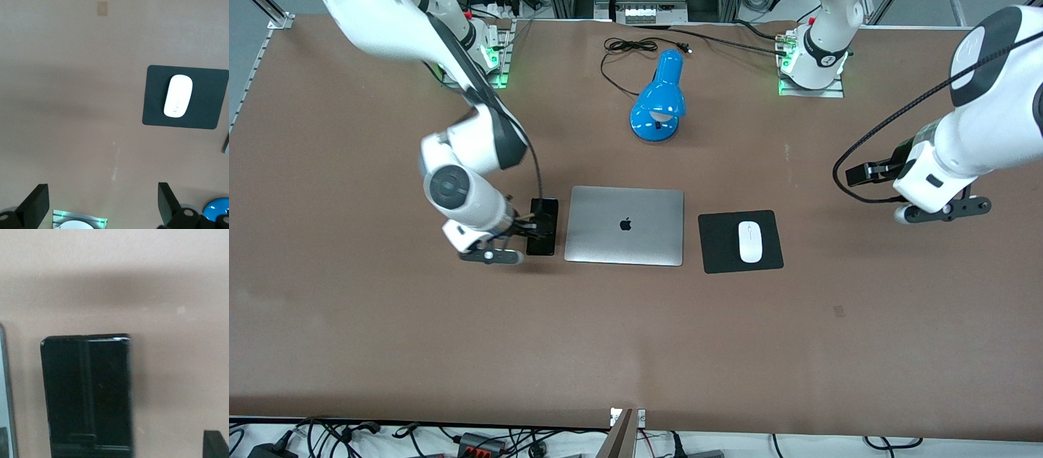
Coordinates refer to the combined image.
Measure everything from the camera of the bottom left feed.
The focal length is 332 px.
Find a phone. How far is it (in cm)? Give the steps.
Location: (90, 419)
Edge pixels: (48, 422), (131, 420)
Apparent span = sqrt((131 - 48)^2 + (422 - 420)^2) = 83 px
True span ≈ 7.0 cm
Depth = focal length * true span / apparent span = 332 * 7.0 / 83 = 28.0 cm
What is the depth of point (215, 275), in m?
0.256
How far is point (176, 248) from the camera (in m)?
0.253
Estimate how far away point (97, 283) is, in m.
0.260
